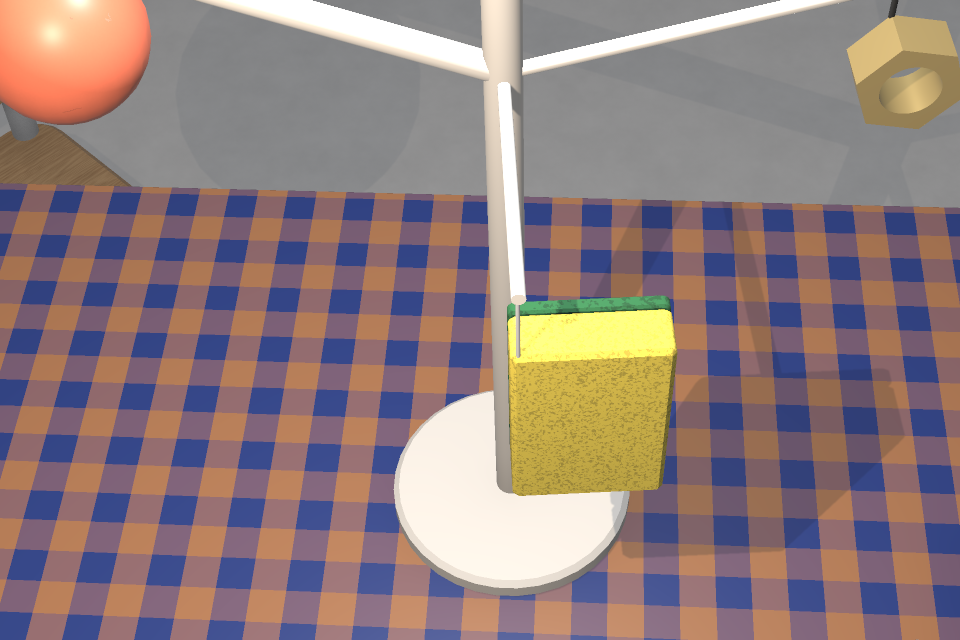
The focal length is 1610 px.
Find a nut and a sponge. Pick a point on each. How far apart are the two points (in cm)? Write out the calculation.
Nut: pixel (896, 55), depth ≈ 60.6 cm
Sponge: pixel (590, 394), depth ≈ 60.6 cm
Difference across the image ≈ 17.2 cm
Depth difference = 60.6 - 60.6 = 0.0 cm
Straight-line distance = √(difference across the image² + depth difference²) = √(17.2² + 0.0²) = 17.2 cm
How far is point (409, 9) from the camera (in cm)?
253.9
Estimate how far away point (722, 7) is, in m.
2.523
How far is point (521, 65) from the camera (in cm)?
62.6
